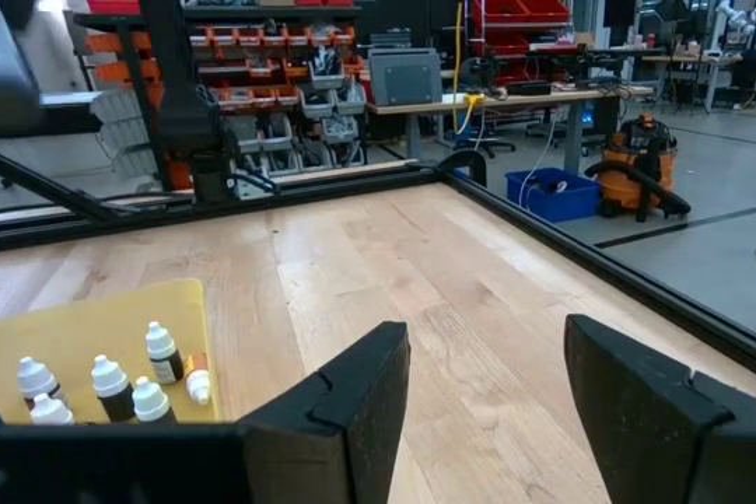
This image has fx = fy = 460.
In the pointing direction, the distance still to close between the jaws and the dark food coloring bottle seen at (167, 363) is 17.4 centimeters.
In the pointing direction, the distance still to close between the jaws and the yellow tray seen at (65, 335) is 17.9 centimeters.
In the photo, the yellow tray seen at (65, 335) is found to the left of the gripper.
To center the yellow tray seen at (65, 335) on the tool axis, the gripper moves 27.7 centimeters left and 10.8 centimeters down.
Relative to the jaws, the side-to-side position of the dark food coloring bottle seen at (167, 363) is 20.6 centimeters left.
